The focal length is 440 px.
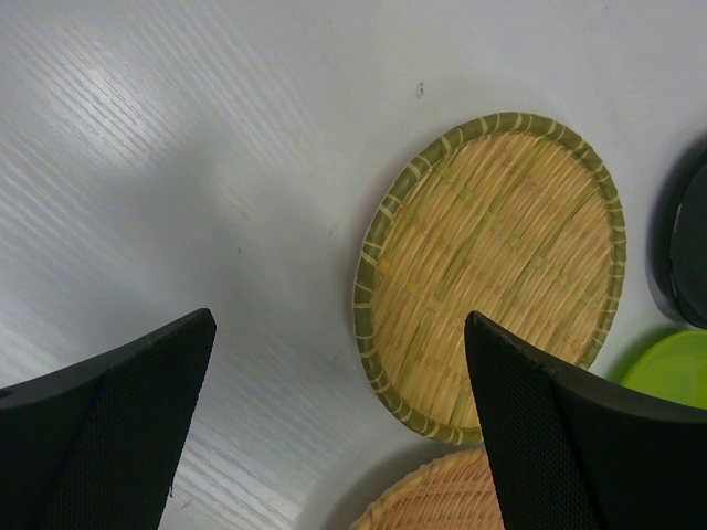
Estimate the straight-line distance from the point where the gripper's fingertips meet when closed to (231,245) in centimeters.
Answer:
6.8

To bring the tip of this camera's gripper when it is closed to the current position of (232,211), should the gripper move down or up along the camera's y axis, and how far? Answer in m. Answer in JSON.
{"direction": "up", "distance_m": 0.042}

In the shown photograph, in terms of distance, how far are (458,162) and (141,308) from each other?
15.7 centimetres

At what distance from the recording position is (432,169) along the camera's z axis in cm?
20.1

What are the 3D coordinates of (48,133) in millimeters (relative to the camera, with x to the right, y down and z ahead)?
(-112, -50, 157)

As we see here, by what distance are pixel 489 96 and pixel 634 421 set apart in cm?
20.5

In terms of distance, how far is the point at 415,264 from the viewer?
214mm

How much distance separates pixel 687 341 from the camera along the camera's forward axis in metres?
0.32

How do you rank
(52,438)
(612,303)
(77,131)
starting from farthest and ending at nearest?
(612,303)
(77,131)
(52,438)

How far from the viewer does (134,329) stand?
0.594 feet

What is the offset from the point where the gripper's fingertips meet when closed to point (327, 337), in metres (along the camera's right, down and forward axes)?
(-0.007, 0.017, 0.067)

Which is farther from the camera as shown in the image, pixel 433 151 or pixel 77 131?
pixel 433 151

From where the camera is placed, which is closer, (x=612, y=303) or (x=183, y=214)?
(x=183, y=214)

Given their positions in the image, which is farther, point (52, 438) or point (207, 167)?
point (207, 167)

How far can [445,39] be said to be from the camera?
0.21 m

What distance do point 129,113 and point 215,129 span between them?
0.03 meters

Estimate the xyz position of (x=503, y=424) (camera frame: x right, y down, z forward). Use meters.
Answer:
(0.037, 0.039, 0.108)

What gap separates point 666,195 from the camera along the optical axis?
298 mm

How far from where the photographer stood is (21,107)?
6.02 inches

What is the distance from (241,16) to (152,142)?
0.207 feet

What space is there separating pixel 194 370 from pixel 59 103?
0.11 m

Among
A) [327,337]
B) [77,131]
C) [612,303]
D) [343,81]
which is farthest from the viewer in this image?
[612,303]

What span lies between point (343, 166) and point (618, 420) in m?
0.16

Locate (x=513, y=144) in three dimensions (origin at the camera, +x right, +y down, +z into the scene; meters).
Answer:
(0.080, -0.063, 0.218)

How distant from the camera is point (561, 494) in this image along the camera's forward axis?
0.08 metres

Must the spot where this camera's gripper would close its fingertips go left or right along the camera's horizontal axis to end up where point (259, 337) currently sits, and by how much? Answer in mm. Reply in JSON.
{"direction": "left", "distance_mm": 38}

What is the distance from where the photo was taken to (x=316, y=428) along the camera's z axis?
0.734 ft
